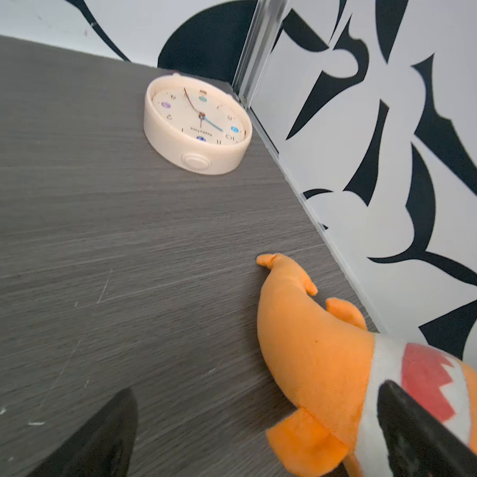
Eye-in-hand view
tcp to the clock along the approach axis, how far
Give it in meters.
0.257
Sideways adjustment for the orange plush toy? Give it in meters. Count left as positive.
-0.038
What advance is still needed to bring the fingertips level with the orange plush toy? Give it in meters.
0.049
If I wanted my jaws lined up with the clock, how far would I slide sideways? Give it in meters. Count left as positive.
0.080
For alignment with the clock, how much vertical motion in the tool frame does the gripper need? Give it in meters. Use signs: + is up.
0.061
